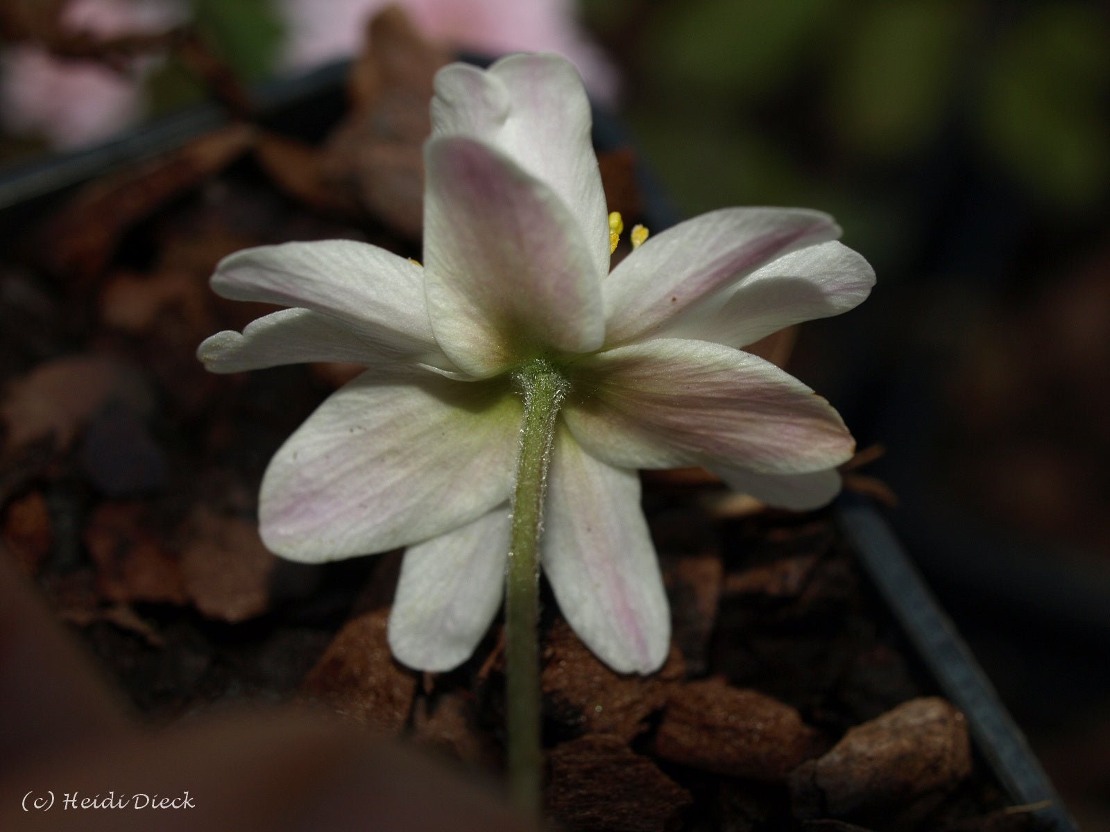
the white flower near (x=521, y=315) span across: 33 mm
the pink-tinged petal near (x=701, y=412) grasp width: 6 mm
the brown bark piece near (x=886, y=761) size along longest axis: 11 mm
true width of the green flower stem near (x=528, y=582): 2 mm
